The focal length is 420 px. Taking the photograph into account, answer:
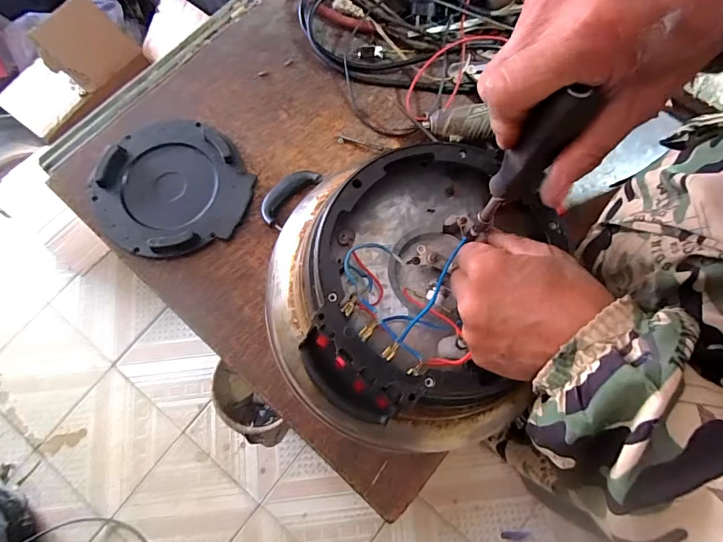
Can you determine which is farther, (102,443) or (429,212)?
(102,443)

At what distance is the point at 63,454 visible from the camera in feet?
4.099

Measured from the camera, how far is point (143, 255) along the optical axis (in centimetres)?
51.2

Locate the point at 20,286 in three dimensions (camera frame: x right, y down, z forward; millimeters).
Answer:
(-1085, 46, 1363)

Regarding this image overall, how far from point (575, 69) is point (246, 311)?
416 millimetres

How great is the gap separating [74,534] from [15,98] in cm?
119.7

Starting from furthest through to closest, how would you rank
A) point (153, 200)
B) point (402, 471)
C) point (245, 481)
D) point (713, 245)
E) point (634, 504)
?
point (245, 481)
point (153, 200)
point (402, 471)
point (713, 245)
point (634, 504)

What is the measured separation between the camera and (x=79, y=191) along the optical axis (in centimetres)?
54.3

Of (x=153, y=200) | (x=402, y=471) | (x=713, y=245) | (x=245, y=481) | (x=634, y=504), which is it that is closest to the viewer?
(x=634, y=504)

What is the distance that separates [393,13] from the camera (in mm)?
587

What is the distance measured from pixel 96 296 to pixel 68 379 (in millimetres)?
257

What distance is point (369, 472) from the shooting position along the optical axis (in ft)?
1.514

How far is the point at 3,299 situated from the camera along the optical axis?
1.360 metres

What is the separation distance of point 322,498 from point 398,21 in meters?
1.159

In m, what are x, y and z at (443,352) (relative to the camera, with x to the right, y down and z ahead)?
(0.066, 0.065, 0.338)

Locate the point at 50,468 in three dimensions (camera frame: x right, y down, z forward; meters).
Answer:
(-0.890, 0.562, 1.239)

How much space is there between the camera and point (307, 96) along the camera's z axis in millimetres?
572

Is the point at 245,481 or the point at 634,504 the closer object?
the point at 634,504

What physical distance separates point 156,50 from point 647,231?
1339 millimetres

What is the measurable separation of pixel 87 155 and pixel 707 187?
67.9 cm

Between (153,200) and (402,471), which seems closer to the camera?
(402,471)

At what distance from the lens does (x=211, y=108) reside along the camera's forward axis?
56.4cm

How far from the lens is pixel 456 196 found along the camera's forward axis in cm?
37.4
